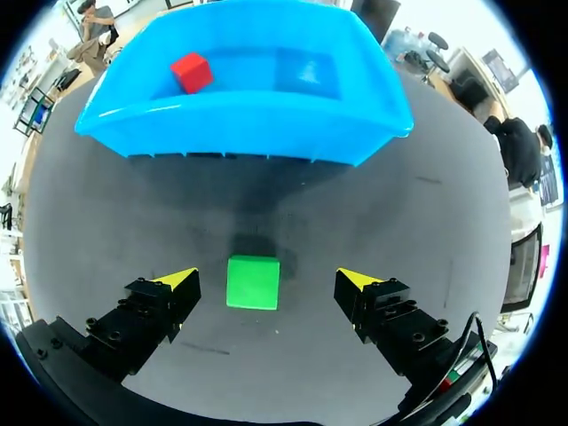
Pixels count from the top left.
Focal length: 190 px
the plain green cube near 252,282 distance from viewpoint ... 10 cm
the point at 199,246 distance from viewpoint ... 13 cm
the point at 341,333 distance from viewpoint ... 12 cm
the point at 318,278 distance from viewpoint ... 13 cm
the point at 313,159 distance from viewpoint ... 14 cm
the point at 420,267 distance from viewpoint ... 13 cm
